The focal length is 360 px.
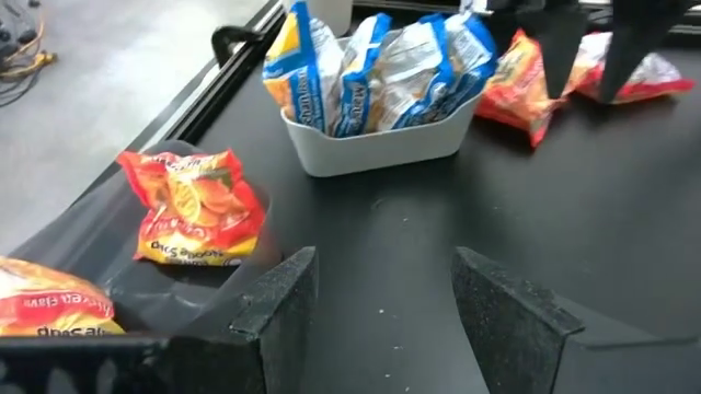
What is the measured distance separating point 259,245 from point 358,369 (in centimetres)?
11.9

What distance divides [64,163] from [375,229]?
182.7 cm

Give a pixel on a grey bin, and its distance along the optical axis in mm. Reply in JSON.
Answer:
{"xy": [377, 148], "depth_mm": 351}

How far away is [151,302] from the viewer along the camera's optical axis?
0.30 meters

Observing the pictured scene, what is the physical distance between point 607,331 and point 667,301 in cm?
31.4

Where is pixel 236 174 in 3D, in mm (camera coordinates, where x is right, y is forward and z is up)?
(-89, 270, 20)

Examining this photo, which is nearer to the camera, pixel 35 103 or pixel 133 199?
pixel 133 199

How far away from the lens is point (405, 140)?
349 mm

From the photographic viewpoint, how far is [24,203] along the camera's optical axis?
1454 millimetres

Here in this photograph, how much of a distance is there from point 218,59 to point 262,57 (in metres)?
0.07

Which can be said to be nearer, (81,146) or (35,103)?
(81,146)

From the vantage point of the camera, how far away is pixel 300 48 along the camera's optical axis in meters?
0.34

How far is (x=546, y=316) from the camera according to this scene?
63 millimetres

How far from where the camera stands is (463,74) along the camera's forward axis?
1.072 feet

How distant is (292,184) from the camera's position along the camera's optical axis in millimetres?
377

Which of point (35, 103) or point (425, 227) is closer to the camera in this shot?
point (425, 227)

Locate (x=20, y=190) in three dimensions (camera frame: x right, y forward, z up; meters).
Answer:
(-1.420, 1.496, 0.039)

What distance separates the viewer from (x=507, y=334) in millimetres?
74
